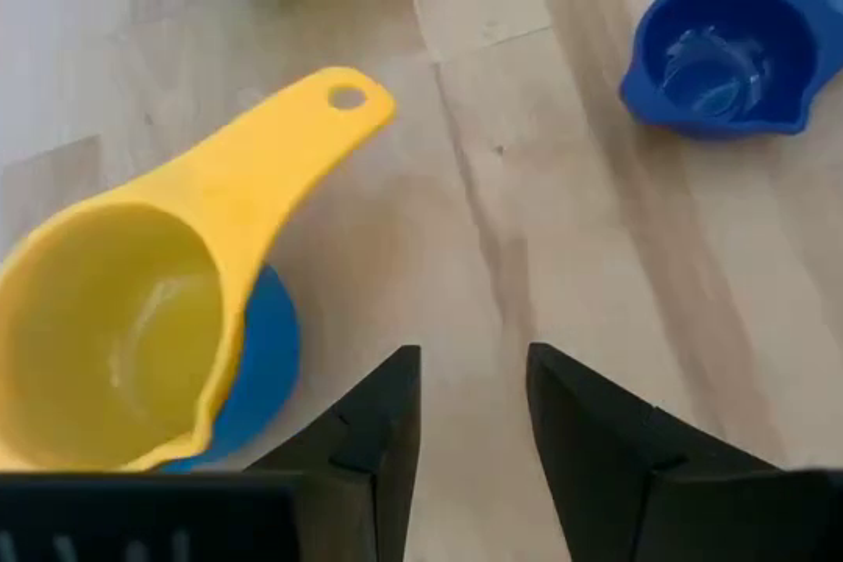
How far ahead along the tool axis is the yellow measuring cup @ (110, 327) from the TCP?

Approx. 4.9 centimeters

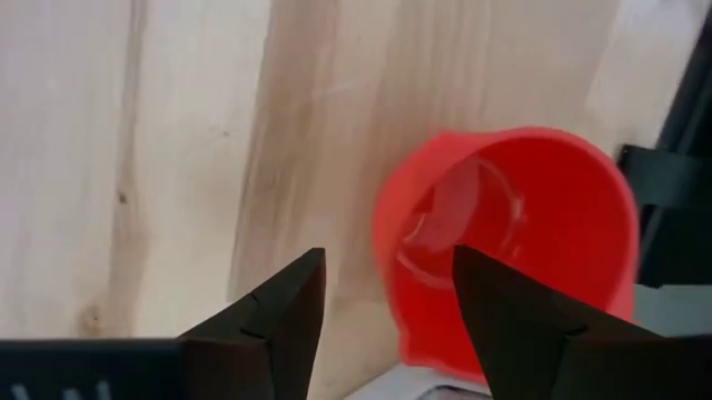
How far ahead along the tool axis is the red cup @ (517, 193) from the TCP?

Approx. 4.5 centimeters

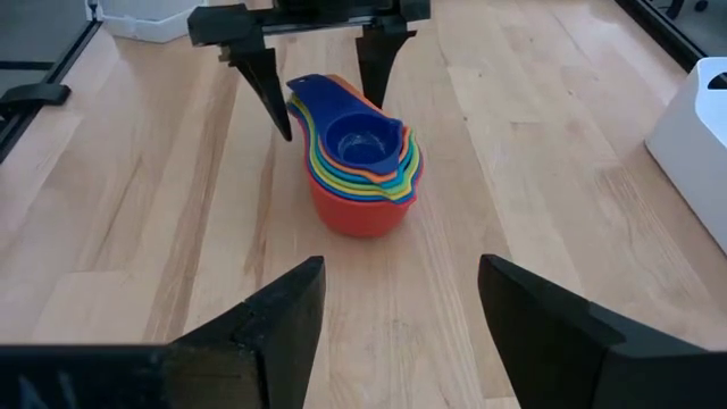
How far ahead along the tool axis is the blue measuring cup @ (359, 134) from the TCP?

Approx. 17.5 centimeters

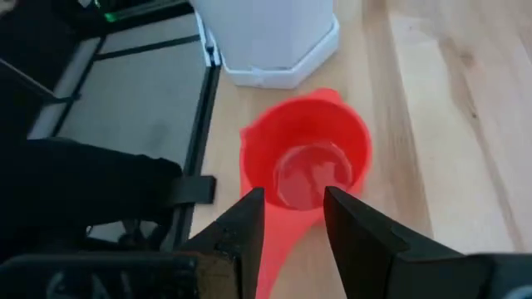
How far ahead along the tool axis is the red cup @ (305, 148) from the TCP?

Approx. 11.7 centimeters

